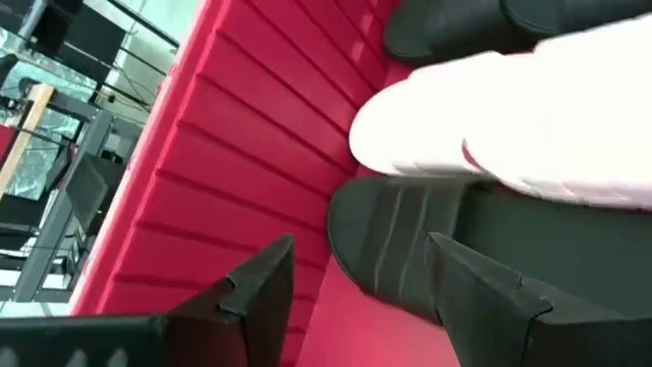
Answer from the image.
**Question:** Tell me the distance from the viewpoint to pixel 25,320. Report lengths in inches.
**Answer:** 1.4 in

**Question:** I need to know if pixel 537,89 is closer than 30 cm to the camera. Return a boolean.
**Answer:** true

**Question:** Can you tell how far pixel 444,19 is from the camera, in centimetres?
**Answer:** 28.4 cm

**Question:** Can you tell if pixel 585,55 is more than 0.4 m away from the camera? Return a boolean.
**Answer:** false

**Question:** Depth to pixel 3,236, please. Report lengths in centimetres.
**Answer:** 298.8 cm

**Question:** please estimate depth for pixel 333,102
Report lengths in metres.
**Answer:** 0.302 m

